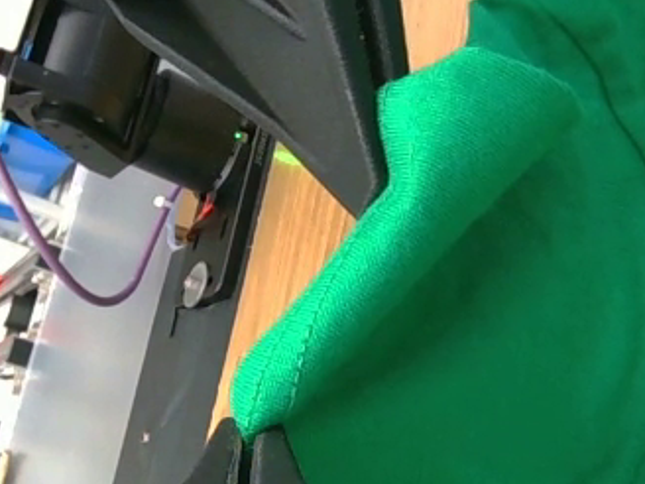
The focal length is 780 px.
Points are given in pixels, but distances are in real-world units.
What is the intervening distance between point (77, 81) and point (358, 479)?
0.317 meters

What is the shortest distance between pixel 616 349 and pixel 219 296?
0.295 metres

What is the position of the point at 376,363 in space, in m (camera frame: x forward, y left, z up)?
(0.151, -0.010, -0.024)

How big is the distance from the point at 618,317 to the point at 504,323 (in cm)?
3.4

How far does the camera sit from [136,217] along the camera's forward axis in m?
0.675

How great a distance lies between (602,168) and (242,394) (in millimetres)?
126

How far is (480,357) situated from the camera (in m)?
0.167

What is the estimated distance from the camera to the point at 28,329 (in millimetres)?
906

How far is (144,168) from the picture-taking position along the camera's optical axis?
475 mm

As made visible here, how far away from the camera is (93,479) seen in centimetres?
53.8

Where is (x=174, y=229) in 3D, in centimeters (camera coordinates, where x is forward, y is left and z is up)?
(55.6, 10.6, 0.8)

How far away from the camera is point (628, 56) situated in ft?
0.731

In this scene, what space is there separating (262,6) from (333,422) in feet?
0.264

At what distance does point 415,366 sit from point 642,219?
8.4cm

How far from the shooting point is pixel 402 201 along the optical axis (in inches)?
5.50

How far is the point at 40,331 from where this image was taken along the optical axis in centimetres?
85.5

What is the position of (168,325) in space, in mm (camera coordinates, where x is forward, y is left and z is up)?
(514, 103, -56)

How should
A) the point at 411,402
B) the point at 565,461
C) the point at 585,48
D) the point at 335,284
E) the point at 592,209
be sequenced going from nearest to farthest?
the point at 335,284 < the point at 411,402 < the point at 565,461 < the point at 592,209 < the point at 585,48

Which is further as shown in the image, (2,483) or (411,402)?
(2,483)

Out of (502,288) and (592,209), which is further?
(592,209)

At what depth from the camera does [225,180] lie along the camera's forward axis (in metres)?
0.485

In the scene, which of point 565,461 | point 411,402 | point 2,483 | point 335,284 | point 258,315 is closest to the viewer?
point 335,284

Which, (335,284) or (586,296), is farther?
(586,296)
